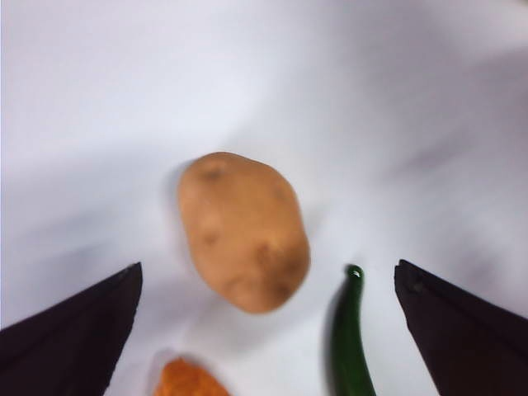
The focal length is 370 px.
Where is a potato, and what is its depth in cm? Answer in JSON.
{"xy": [239, 208], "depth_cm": 18.6}
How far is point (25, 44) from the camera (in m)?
0.246
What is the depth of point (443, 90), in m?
0.325
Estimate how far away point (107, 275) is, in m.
0.218
